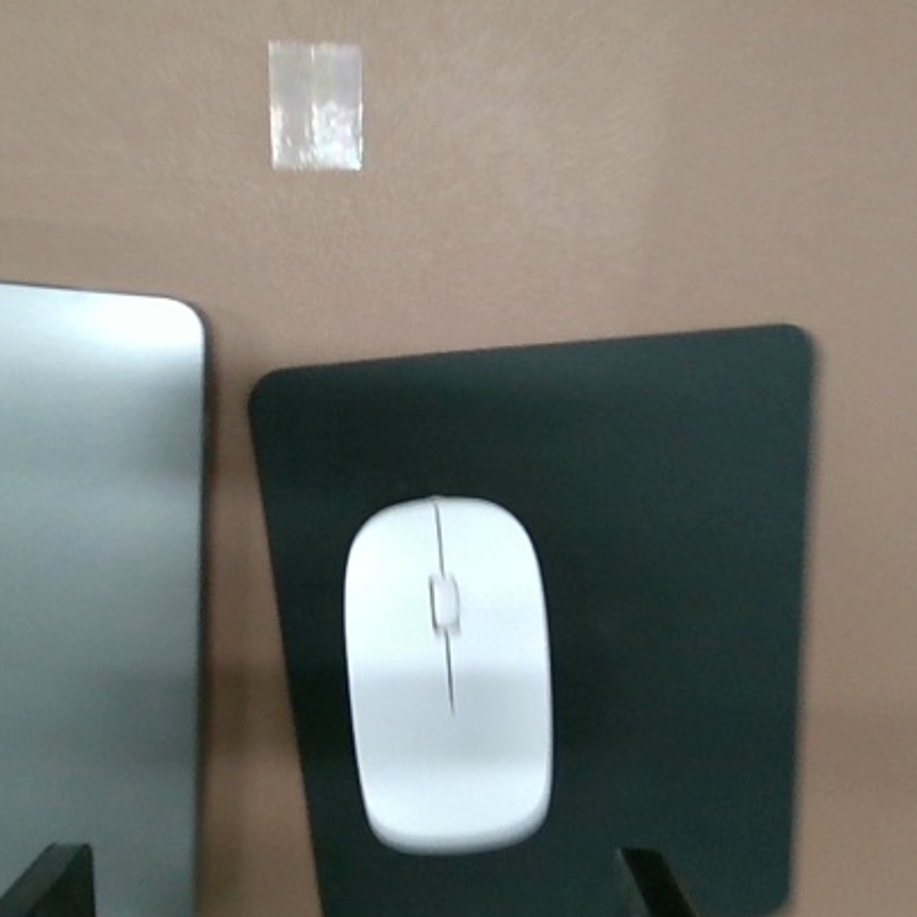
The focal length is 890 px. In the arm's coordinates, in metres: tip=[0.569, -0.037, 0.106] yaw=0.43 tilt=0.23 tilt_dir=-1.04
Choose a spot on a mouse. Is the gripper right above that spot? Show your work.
Mouse: at (447, 651)
Where the gripper would land: (368, 630)
Gap right in the image ≈ 0.024 m
Gap up in the image ≈ -0.008 m
Image right, in the arm's axes = (cos(yaw), sin(yaw)) = (cos(0.43), sin(0.43)) = (0.909, 0.417)
Image up, in the arm's axes = (-sin(yaw), cos(yaw)) = (-0.417, 0.909)
Move = gap right × image right + gap up × image up = 0.024 × (0.909, 0.417) + (-0.008) × (-0.417, 0.909) = (0.025, 0.003) m
Target = tip + move = (0.569, -0.037) + (0.025, 0.003) = (0.594, -0.034) m
Distance to move = √(0.025² + 0.003²) = 0.025 m
Lined up (within 0.02 m)? 0.025 ≥ 0.02, so no
